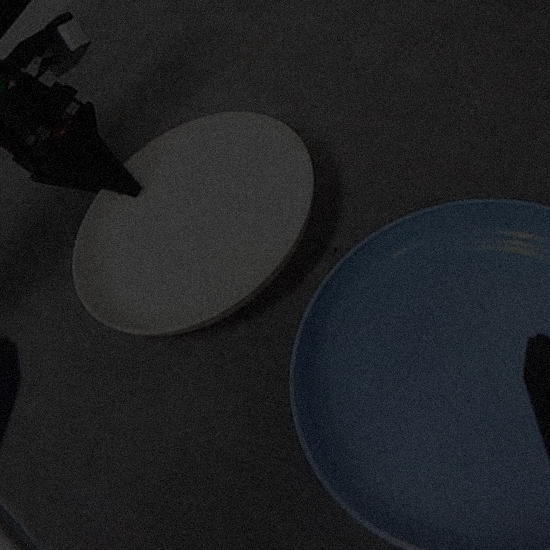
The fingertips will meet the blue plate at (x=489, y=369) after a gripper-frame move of 116 mm right, 151 mm down and 207 mm forward.
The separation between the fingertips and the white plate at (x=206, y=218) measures 401 mm.
